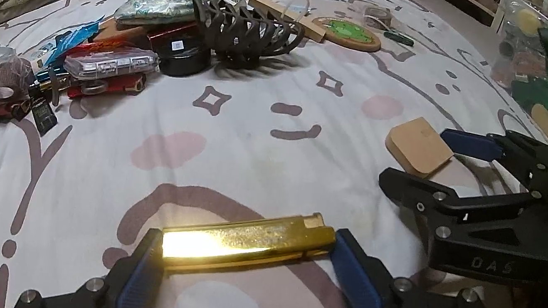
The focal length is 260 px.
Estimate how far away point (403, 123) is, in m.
0.174
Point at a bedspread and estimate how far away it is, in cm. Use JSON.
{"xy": [289, 136], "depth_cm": 15.7}
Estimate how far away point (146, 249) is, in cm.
9.4
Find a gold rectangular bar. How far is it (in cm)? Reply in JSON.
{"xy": [291, 237], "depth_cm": 10.6}
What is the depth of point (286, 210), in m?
0.125
